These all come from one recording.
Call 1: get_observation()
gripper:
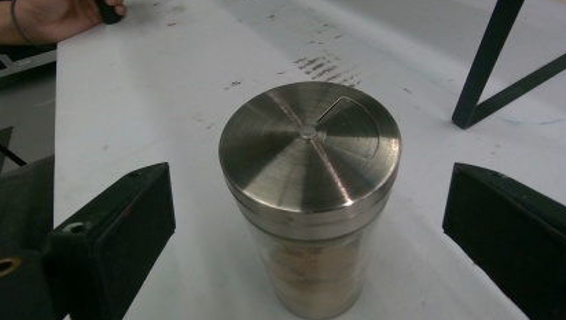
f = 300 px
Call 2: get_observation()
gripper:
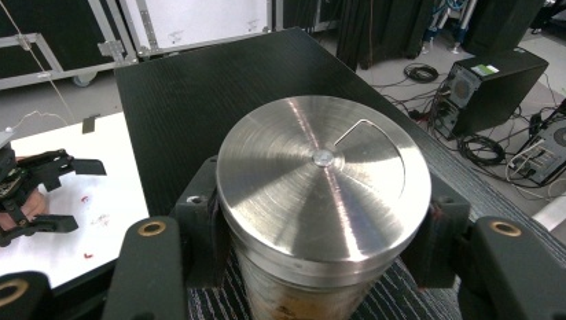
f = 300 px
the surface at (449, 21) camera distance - 85.3 in
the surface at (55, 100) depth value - 64.9 in
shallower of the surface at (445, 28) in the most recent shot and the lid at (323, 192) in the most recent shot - the lid at (323, 192) in the most recent shot
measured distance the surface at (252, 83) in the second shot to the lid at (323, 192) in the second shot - 8.6 in
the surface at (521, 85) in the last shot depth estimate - 54.4 in
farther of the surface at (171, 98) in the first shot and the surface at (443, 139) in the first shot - the surface at (171, 98) in the first shot
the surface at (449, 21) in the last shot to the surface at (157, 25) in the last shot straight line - 79.1 in
